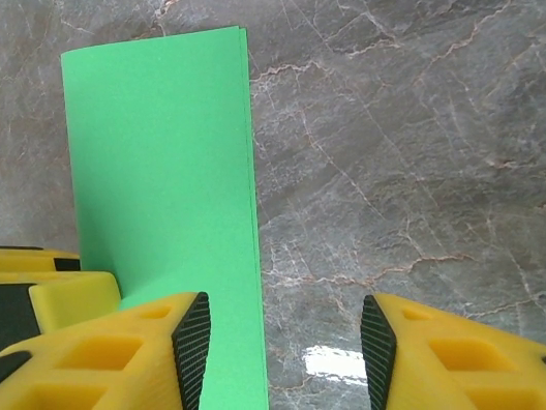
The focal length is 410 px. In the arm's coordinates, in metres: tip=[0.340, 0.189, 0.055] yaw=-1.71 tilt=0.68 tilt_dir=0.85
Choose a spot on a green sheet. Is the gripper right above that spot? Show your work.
Green sheet: pixel (159, 120)
Where the gripper would land: (356, 261)
Gap right in the picture ≈ -0.083 m
Gap up in the picture ≈ 0.044 m
Picture right, in the arm's axes = (cos(yaw), sin(yaw)) = (cos(-1.71), sin(-1.71)) = (-0.139, -0.990)
Picture up, in the arm's axes = (-sin(yaw), cos(yaw)) = (0.990, -0.139)
Move = gap right × picture right + gap up × picture up = -0.083 × (-0.139, -0.990) + 0.044 × (0.990, -0.139) = (0.055, 0.076) m
Target = tip + move = (0.340, 0.189) + (0.055, 0.076) = (0.395, 0.265) m
Length of the move = √(0.055² + 0.076²) = 0.094 m
Lined up (within 0.02 m)? 0.094 ≥ 0.02, so no
